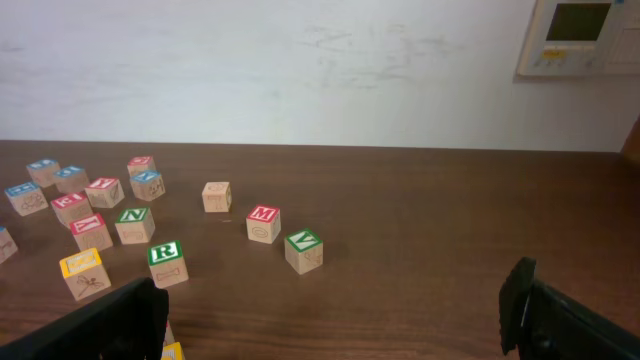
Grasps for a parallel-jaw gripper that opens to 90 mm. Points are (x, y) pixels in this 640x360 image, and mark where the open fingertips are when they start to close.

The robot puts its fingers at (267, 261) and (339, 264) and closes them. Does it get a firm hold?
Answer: Yes

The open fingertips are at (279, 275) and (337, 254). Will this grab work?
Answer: Yes

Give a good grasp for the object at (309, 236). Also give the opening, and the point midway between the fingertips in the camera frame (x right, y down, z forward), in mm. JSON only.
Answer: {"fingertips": [[282, 267], [324, 248]], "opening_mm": 53, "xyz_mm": [-14, 84, 346]}

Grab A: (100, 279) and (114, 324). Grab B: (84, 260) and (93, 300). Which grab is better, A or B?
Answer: B

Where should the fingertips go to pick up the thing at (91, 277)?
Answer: [[56, 293], [118, 267]]

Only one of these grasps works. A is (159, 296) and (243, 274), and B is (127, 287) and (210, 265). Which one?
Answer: B

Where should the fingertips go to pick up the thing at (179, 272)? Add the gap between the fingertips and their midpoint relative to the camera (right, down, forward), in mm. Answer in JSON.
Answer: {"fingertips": [[141, 277], [197, 263]], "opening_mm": 53, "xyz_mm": [-149, 92, 328]}

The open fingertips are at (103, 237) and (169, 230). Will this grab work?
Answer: No

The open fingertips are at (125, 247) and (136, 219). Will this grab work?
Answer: Yes

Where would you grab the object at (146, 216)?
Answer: [[132, 250], [154, 213]]

